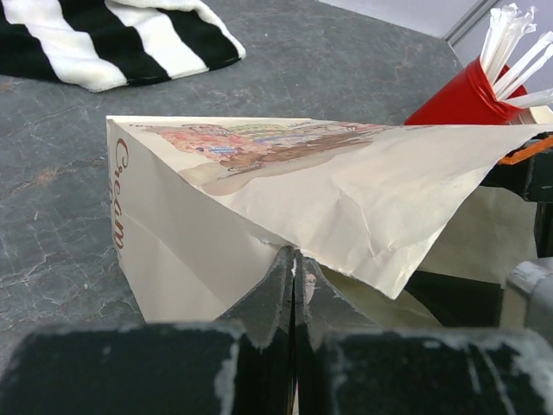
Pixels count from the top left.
Question: Which is at less depth: point x=348, y=24 or point x=31, y=40?
Answer: point x=31, y=40

Question: How far does point x=118, y=79 sit from point x=31, y=40?
Answer: 78 millimeters

Question: Please tell me the depth of point x=320, y=163 as seen from the camera.
Answer: 174 millimeters

Question: Which one's further back, point x=4, y=252 or point x=223, y=251?
Answer: point x=4, y=252

Question: Report the depth value at point x=445, y=108.
Answer: 545 millimeters

Question: Depth reading at point x=118, y=79?
Answer: 394 millimeters

Question: What's the distance between point x=348, y=24 and point x=320, y=163?
Answer: 627 millimeters

Question: Calculate the distance from point x=445, y=108 to point x=223, y=251.
Answer: 495 millimeters

